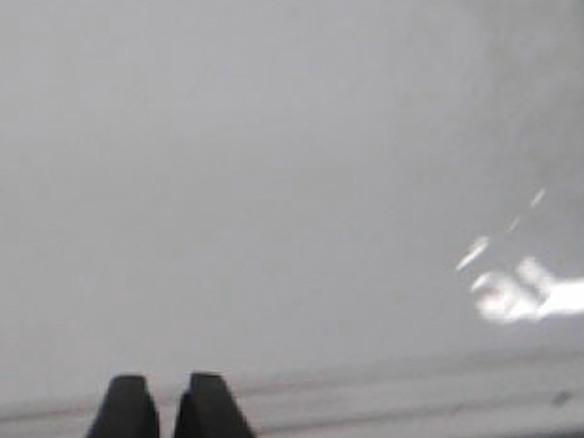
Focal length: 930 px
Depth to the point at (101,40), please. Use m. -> 0.191 m
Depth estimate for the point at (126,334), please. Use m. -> 0.188 m
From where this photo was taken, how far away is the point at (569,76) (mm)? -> 239 mm
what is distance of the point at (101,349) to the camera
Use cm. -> 18.6 cm
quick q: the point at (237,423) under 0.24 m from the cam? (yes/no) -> yes
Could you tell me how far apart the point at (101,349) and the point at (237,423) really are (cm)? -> 9.3 cm
